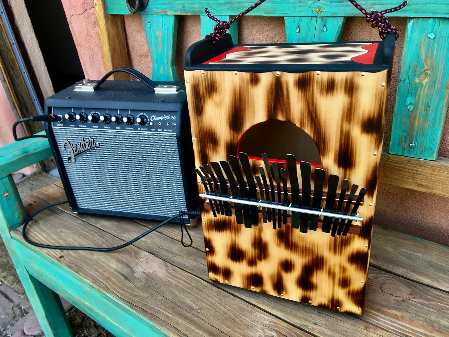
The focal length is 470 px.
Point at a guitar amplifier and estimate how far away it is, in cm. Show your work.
Location: (124, 150)
Opposite edges: (49, 97), (198, 202)
Apparent span = √((198 - 49)² + (202 - 97)²) = 182 px
Physical span ≈ 41.8 cm
Distance = focal length × physical span / apparent span = 470 × 41.8 / 182 = 107.9 cm
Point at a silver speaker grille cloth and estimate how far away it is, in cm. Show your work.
Location: (126, 172)
Opposite edges: (61, 154), (183, 187)
Apparent span = √((183 - 61)² + (187 - 154)²) = 126 px
Physical span ≈ 29.4 cm
Distance = focal length × physical span / apparent span = 470 × 29.4 / 126 = 109.7 cm
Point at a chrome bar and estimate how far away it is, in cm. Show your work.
Location: (284, 208)
Opposite edges: (199, 196), (362, 219)
Apparent span = √((362 - 199)² + (219 - 196)²) = 165 px
Physical span ≈ 28.5 cm
Distance = focal length × physical span / apparent span = 470 × 28.5 / 165 = 81.2 cm
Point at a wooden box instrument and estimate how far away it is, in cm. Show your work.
Location: (290, 164)
Opposite edges: (281, 45), (301, 301)
Apparent span = √((301 - 281)² + (301 - 45)²) = 257 px
Physical span ≈ 45.1 cm
Distance = focal length × physical span / apparent span = 470 × 45.1 / 257 = 82.5 cm
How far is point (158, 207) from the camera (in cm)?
112.0
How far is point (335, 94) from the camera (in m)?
0.74
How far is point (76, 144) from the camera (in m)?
1.09
